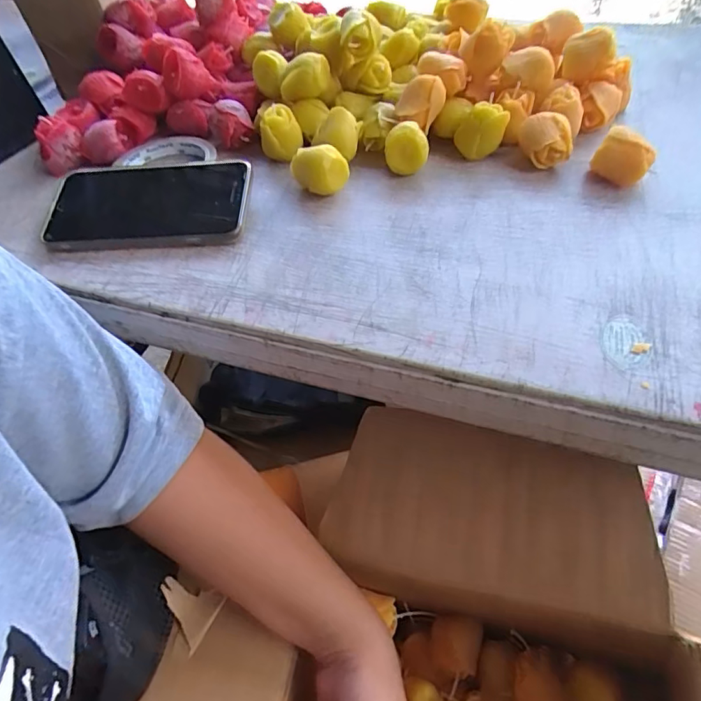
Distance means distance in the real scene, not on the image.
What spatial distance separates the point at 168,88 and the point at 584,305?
0.400m

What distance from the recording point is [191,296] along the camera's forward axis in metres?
0.341

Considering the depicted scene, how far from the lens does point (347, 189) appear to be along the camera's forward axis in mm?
397

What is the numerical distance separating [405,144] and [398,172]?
0.087 ft

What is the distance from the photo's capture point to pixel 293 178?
0.402 metres

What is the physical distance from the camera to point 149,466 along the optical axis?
0.323 m

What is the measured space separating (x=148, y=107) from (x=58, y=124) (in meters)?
0.077

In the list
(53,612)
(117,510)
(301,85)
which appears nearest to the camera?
(53,612)

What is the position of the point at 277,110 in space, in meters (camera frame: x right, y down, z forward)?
(-0.060, -0.197, 0.403)

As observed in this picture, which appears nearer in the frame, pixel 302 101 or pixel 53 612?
pixel 53 612

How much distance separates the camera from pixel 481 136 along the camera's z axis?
0.400m

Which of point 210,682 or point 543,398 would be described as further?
point 210,682

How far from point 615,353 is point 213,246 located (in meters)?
0.275

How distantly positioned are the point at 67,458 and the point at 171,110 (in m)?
0.336

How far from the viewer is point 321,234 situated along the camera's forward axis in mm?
364

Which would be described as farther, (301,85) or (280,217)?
(301,85)

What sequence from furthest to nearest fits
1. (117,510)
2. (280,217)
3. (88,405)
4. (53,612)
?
(280,217), (117,510), (88,405), (53,612)

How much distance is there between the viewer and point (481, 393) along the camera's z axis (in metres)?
0.289

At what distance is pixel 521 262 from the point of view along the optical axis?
33.3 cm

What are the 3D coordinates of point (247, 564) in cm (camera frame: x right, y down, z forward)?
(-6.6, 13.7, 32.6)

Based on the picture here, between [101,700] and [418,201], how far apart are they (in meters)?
0.389

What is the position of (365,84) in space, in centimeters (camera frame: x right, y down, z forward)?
(1.3, -23.8, 43.8)

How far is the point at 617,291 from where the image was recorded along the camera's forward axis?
310 mm
